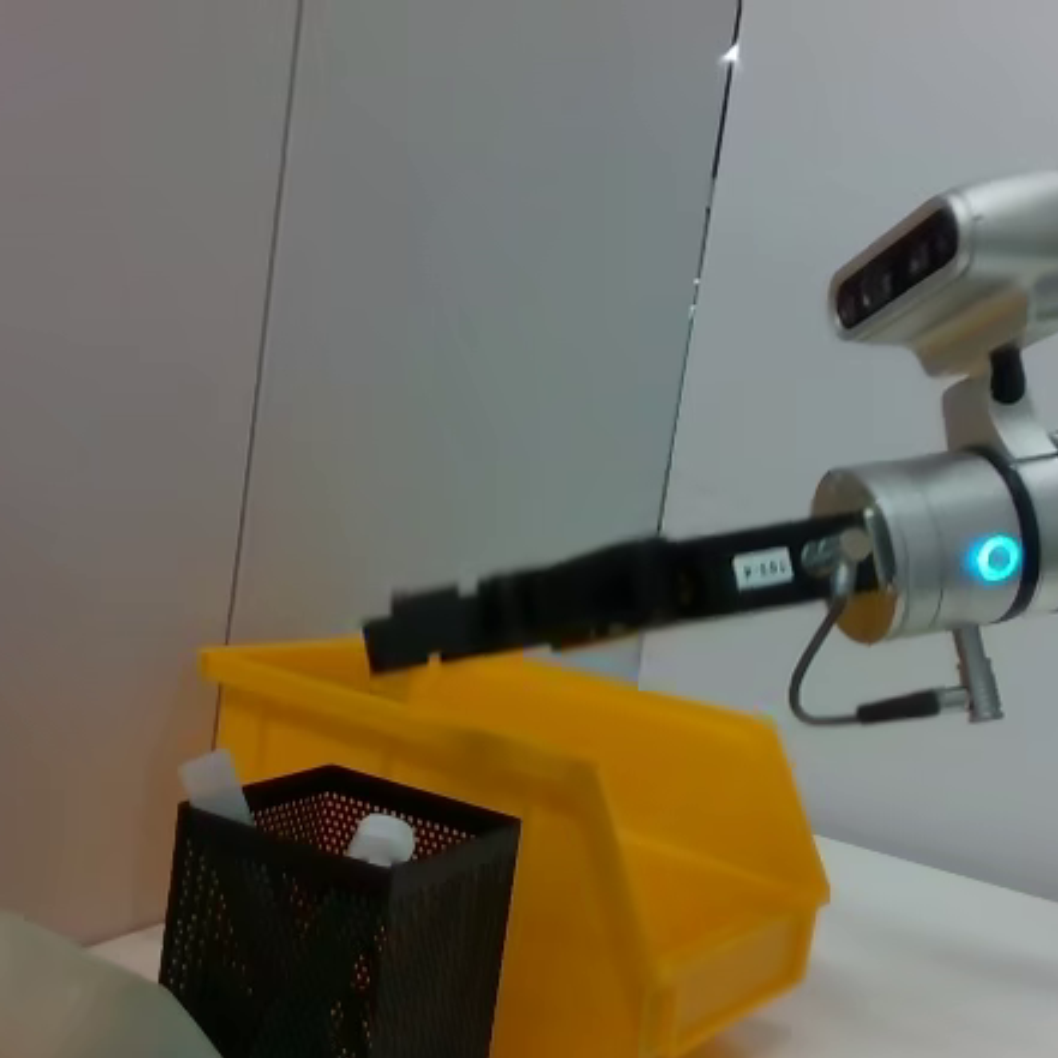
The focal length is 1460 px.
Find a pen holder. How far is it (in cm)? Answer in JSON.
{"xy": [334, 972], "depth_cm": 38.1}
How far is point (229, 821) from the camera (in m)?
0.397
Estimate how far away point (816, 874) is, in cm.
56.7
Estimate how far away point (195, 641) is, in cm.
59.0
